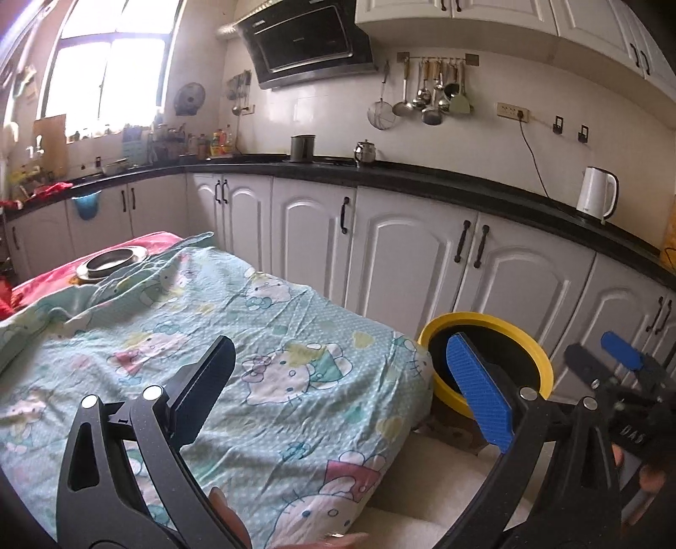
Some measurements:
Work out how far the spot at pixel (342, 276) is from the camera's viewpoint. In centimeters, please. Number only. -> 97.8
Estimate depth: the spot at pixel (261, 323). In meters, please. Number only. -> 0.351
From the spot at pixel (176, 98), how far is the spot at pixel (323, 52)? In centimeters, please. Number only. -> 130.2
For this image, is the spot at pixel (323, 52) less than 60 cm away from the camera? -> no
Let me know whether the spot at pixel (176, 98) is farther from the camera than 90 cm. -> yes
